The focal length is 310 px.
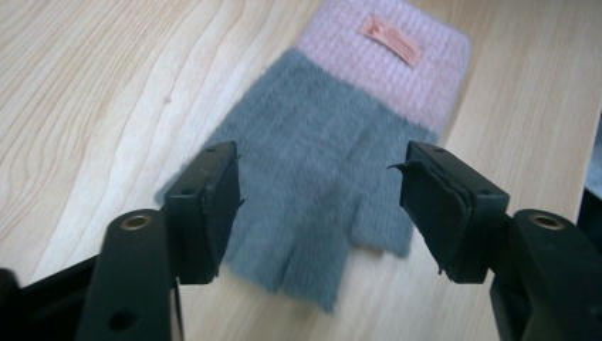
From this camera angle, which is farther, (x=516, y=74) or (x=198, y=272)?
(x=516, y=74)

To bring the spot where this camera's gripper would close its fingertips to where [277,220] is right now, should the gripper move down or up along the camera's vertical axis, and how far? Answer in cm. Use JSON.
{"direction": "down", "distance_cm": 2.9}

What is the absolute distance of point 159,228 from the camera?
0.069m

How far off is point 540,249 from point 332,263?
0.098 metres

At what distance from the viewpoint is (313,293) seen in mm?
145

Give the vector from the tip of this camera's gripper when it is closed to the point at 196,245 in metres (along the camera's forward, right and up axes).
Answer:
(-0.031, -0.031, -0.023)

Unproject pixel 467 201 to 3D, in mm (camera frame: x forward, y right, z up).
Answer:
(75, 41, -7)

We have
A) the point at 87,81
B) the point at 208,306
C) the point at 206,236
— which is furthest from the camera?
the point at 87,81

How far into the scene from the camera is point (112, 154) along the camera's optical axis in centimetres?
16.2

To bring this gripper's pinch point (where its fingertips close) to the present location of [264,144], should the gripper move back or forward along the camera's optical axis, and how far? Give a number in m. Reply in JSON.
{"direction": "forward", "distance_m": 0.056}

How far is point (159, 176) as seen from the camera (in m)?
0.160

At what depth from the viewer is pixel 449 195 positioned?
82 mm

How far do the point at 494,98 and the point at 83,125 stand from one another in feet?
0.780

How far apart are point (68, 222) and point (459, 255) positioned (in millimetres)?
172

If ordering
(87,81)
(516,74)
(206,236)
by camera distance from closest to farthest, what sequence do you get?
1. (206,236)
2. (87,81)
3. (516,74)

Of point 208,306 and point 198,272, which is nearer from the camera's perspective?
point 198,272

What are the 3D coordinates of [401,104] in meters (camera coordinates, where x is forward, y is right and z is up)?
(0.175, 0.057, 0.038)

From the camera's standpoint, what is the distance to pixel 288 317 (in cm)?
14.6

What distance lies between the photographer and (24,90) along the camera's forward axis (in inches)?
6.63

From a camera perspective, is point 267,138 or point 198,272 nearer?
point 198,272

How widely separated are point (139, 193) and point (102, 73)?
0.076m

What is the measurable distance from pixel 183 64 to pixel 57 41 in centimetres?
7.5

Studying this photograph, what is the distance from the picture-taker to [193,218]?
0.074 meters

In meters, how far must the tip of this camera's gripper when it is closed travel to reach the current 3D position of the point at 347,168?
0.057

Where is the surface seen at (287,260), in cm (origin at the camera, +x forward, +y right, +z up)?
(14.7, -0.7, -4.3)

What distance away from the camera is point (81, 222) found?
0.152 meters

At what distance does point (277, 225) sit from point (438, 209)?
83 millimetres
